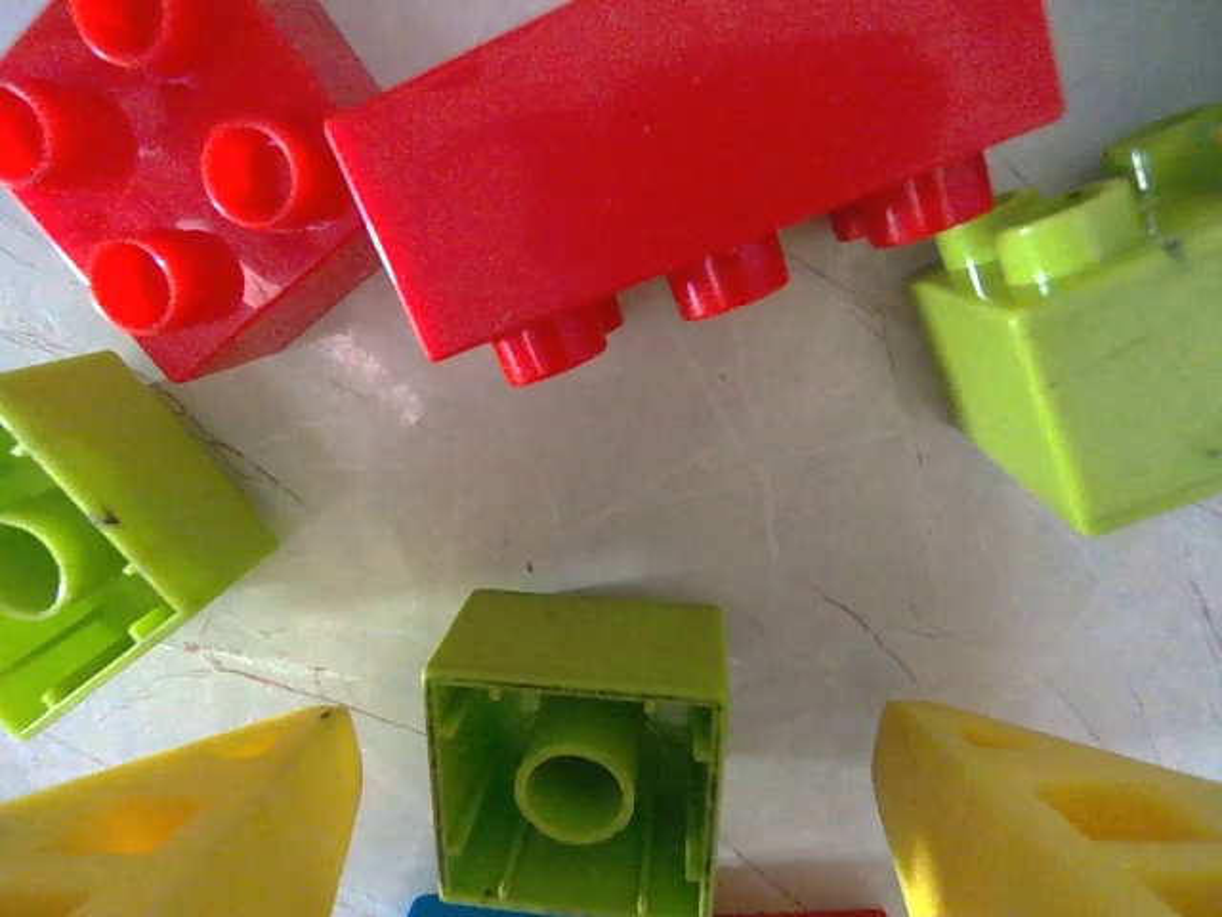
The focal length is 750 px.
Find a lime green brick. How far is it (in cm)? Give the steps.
Location: (579, 711)
Endpoints: (431, 745), (722, 764)
Size in pixels = sqrt((722 - 431)**2 + (764 - 745)**2) = 292 px
Real size ~ 3.1 cm
Depth = focal length * real size / size in pixels = 750 * 3.1 / 292 = 8.0 cm
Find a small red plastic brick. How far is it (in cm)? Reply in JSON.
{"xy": [163, 144], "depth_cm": 6.7}
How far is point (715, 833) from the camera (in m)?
0.080
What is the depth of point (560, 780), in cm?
8.9
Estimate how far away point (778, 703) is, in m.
0.100
